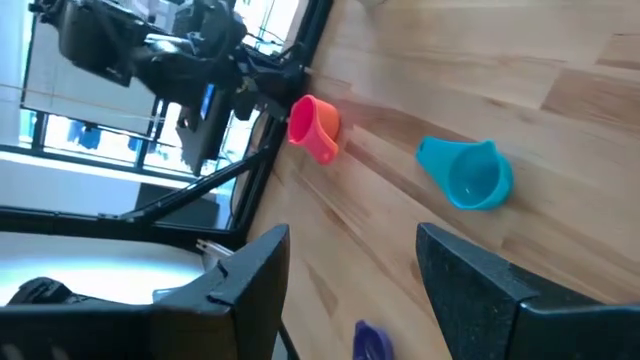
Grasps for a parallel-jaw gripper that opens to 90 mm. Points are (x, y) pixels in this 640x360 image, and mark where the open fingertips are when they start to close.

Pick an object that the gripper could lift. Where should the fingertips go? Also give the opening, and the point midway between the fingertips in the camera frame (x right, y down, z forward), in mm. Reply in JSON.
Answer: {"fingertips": [[448, 206], [469, 136]], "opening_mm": 74, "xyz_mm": [136, -10, 332]}

